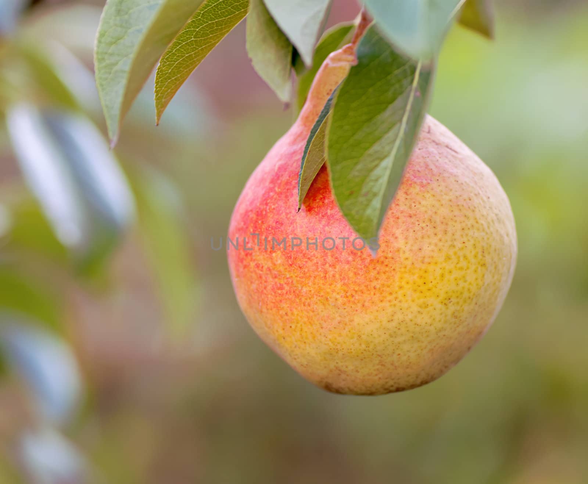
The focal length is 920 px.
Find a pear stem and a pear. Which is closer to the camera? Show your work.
Pear stem: at (332, 76), depth ≈ 26.5 cm
Pear: at (358, 286), depth ≈ 23.6 cm
Comparison: 23.6 < 26.5
Closer: pear
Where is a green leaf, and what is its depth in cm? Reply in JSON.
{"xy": [375, 130], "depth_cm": 21.0}
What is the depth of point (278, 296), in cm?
24.7
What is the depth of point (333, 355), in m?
0.248
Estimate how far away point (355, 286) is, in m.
0.237
